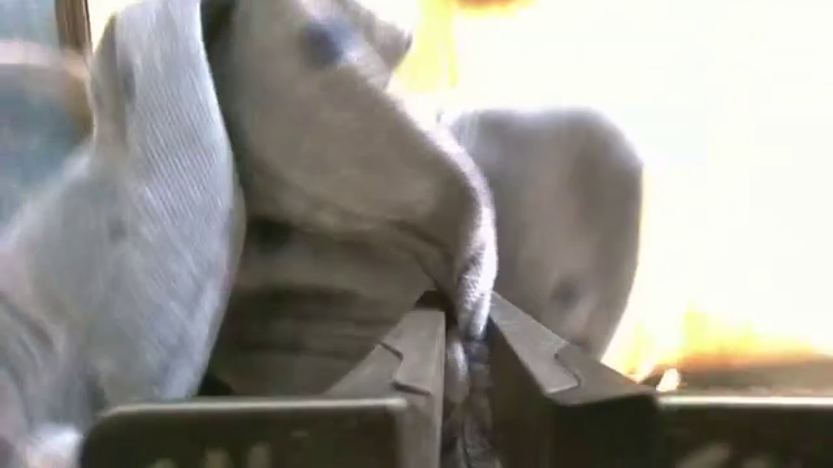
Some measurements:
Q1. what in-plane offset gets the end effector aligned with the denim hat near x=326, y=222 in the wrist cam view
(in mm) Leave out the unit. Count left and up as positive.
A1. +39, +17

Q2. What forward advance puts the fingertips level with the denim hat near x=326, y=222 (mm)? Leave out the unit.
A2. 19

